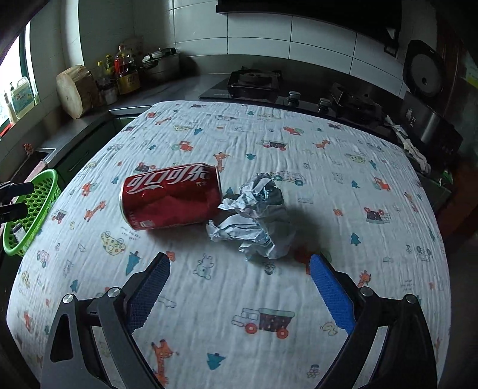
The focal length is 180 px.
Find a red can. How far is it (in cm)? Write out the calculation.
Location: (171, 196)
Opposite edges: (166, 167), (175, 226)
Apparent size = √((175 - 166)² + (226 - 167)²) = 60 px
Actual size ≈ 6.2 cm
Depth = focal length · actual size / apparent size = 180 · 6.2 / 60 = 18.6 cm
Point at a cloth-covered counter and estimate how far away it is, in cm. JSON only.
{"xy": [343, 143], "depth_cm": 34.3}
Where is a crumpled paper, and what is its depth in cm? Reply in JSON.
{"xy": [254, 215], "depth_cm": 13.5}
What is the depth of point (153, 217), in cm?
17.4
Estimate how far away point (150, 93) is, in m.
0.649
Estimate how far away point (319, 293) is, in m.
0.161
